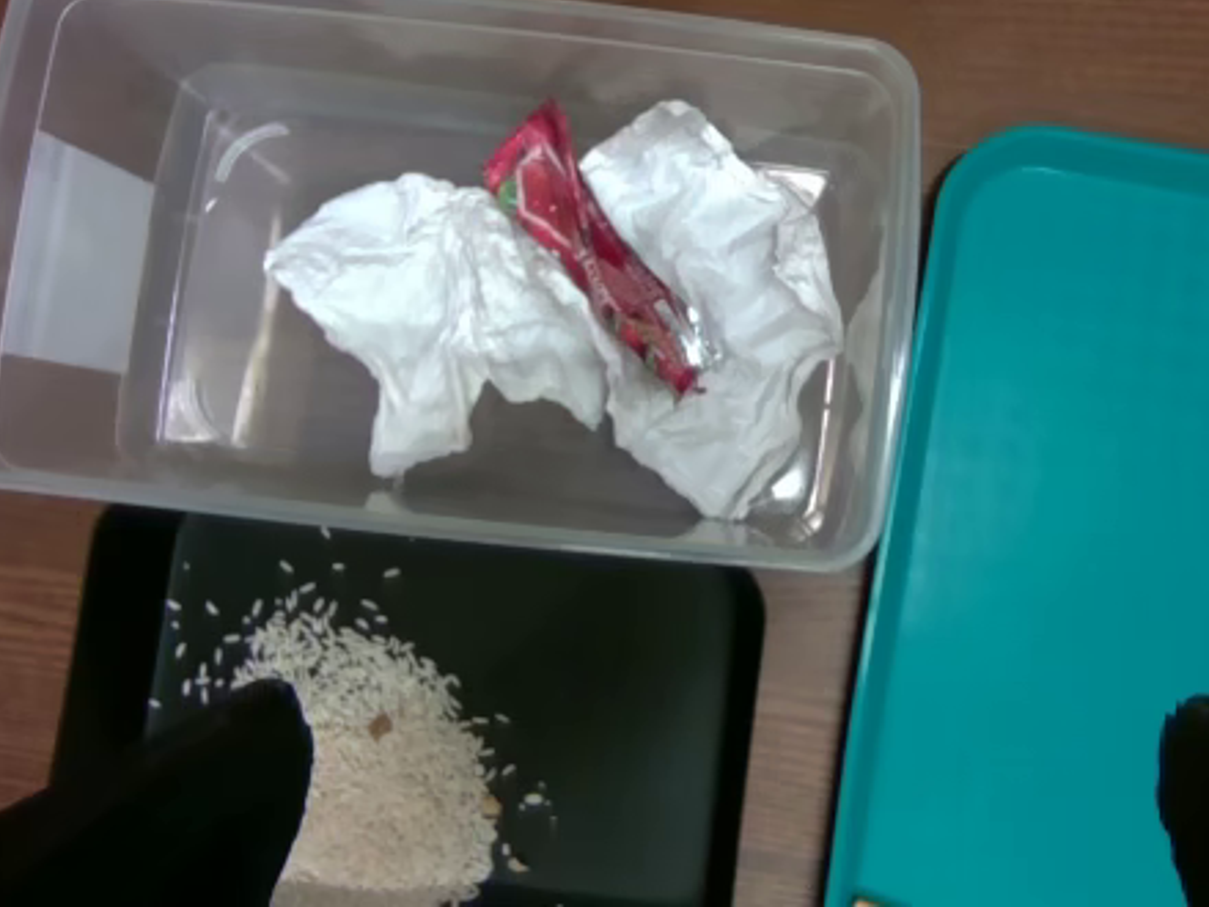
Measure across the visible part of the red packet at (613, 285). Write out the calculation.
Real size ≈ 12.7 cm
Opposite edges: (514, 132), (684, 393)
Size in pixels = √((684 - 514)² + (393 - 132)²) = 311 px
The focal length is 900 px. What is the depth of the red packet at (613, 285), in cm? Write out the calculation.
Distance from the camera = focal length · real size / size in pixels = 900 · 12.7 / 311 = 36.8 cm
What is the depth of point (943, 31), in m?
0.421
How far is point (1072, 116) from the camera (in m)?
0.419
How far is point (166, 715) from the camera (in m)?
0.385
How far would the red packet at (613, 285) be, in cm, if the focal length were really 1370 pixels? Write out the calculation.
Distance from the camera = focal length · real size / size in pixels = 1370 · 12.7 / 311 = 55.9 cm
